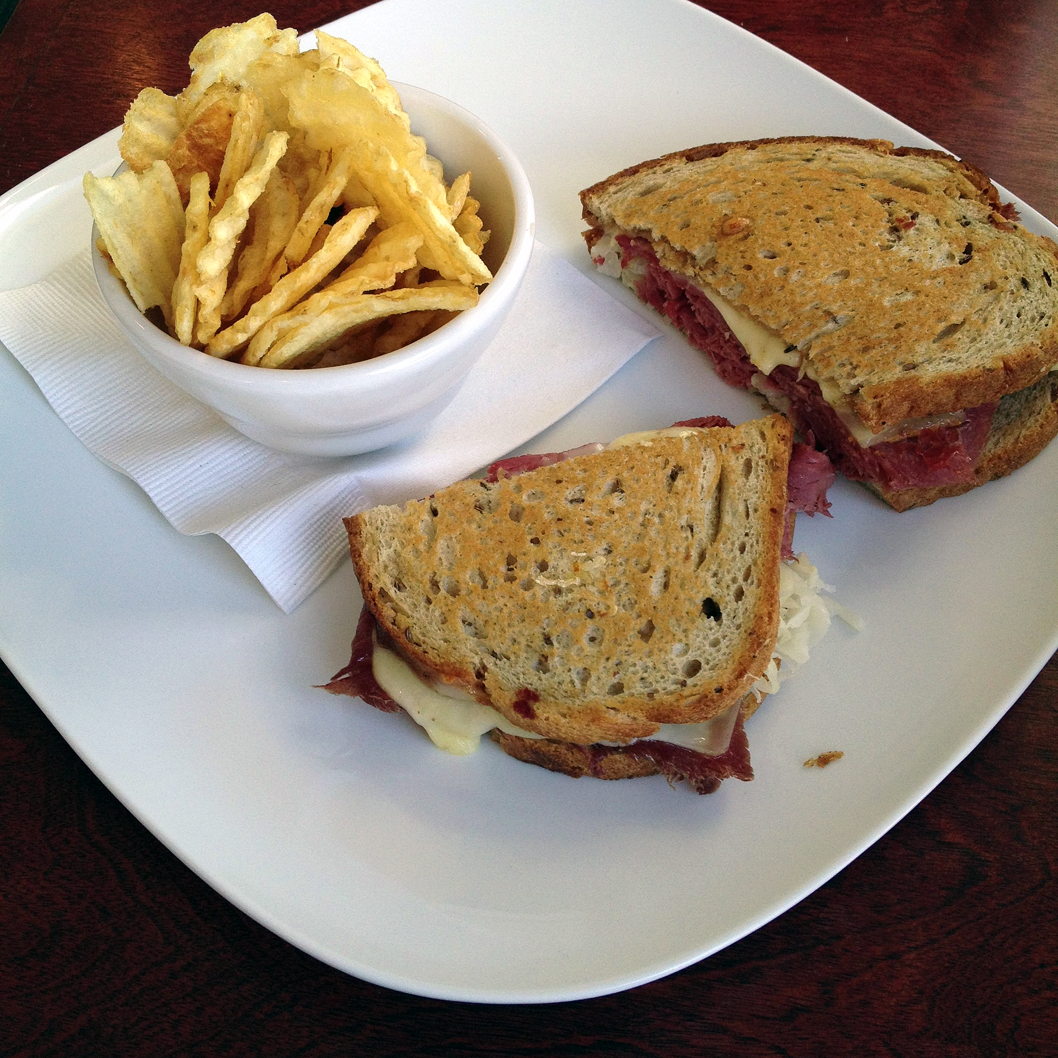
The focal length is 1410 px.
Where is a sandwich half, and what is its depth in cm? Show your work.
Pixel: (596, 601)
Edge pixels: (334, 677), (804, 558)
Apparent size = sqrt((804 - 334)^2 + (677 - 558)^2) = 485 px
Real size ≈ 12.4 cm
Depth = focal length * real size / apparent size = 1410 * 12.4 / 485 = 36.0 cm
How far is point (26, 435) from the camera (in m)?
0.400
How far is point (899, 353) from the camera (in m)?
0.391
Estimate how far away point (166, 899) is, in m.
0.334
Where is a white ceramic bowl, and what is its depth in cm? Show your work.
Pixel: (387, 376)
Edge pixels: (231, 424), (530, 199)
Apparent size = sqrt((530 - 231)^2 + (424 - 199)^2) = 374 px
Real size ≈ 9.6 cm
Depth = focal length * real size / apparent size = 1410 * 9.6 / 374 = 36.2 cm
